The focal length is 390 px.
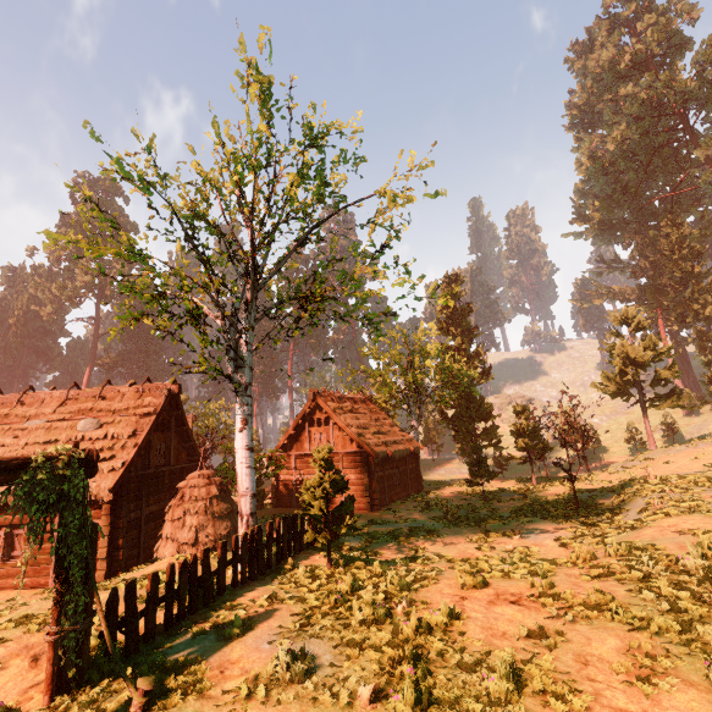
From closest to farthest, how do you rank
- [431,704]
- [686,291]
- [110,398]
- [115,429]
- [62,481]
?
1. [431,704]
2. [62,481]
3. [115,429]
4. [110,398]
5. [686,291]

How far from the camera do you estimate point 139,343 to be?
6794 centimetres

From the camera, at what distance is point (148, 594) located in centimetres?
777

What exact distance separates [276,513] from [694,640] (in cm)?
2295

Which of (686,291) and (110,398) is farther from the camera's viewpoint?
(686,291)

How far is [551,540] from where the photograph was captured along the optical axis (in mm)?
15630

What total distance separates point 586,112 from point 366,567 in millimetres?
86058

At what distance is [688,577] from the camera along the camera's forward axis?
8434 millimetres

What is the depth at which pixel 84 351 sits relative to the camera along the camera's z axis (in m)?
75.2

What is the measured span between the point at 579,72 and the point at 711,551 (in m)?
87.3

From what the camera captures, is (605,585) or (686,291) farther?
(686,291)

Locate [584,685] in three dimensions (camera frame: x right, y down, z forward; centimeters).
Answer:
(301, 436, 542)

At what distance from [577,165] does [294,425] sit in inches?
2695

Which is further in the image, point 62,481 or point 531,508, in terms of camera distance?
point 531,508

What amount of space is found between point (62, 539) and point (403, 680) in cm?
561

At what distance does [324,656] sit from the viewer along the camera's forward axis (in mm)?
6668

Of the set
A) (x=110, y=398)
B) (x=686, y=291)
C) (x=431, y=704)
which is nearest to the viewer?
(x=431, y=704)

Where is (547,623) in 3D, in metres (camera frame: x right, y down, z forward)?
(3.41, 4.76, 7.25)

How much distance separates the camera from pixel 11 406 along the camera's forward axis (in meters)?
18.9

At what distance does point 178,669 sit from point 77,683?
1537 millimetres

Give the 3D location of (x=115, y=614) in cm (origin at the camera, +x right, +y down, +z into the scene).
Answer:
(-429, 459, 702)

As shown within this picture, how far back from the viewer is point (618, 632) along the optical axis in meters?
6.73

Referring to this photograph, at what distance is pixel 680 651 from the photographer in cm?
602
